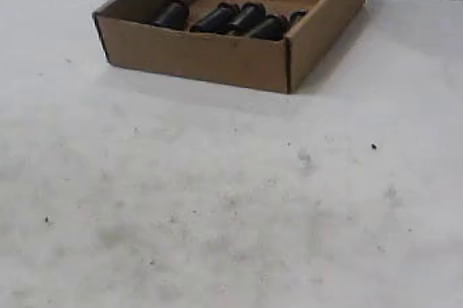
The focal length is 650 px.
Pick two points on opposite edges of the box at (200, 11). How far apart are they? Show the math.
Physical span ≈ 17.9 cm
Edge pixels: (104, 4), (347, 24)
Span in the image = √((347 - 104)² + (24 - 4)²) = 244 px
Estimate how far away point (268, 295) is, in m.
0.309
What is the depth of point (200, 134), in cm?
41.8
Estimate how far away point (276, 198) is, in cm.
36.4
